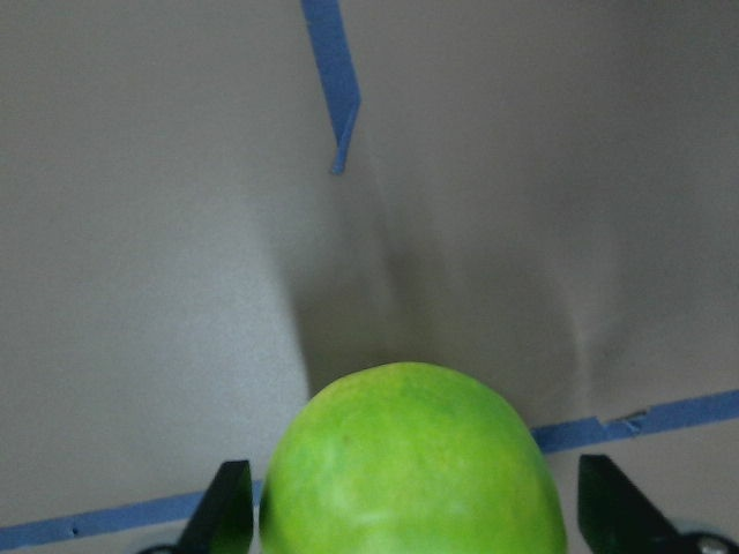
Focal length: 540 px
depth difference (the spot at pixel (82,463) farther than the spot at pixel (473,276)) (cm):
2.8
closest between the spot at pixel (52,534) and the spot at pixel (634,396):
spot at pixel (634,396)
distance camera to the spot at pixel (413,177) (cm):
15.7
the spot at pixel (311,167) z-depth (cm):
15.8
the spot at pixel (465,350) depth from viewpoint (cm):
16.9
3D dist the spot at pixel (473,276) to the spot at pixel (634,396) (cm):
6.4
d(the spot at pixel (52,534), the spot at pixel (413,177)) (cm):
18.8
